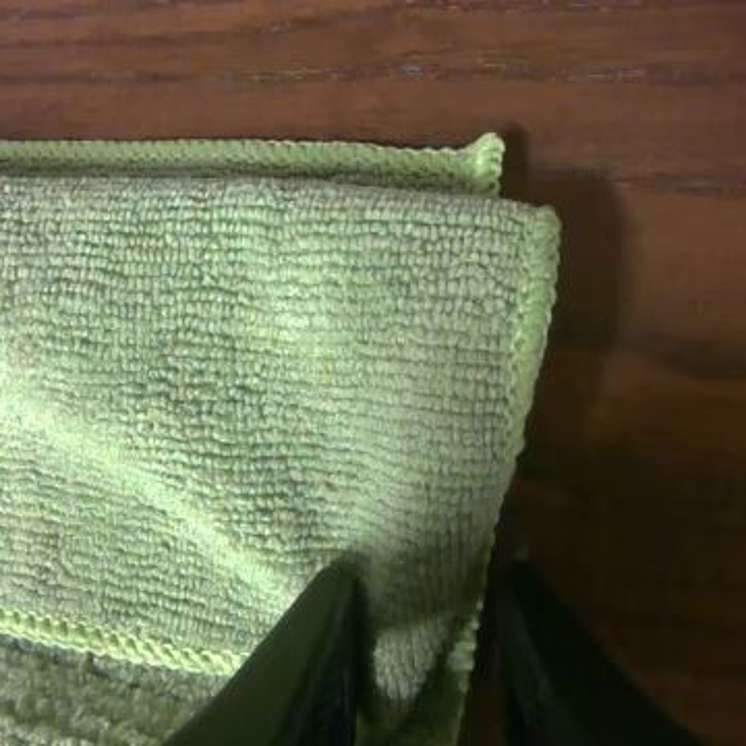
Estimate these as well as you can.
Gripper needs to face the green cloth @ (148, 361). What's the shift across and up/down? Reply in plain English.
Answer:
Shift 1.6 inches left and 1.2 inches up.
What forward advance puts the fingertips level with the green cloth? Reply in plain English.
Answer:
Looks like 0.9 inches.
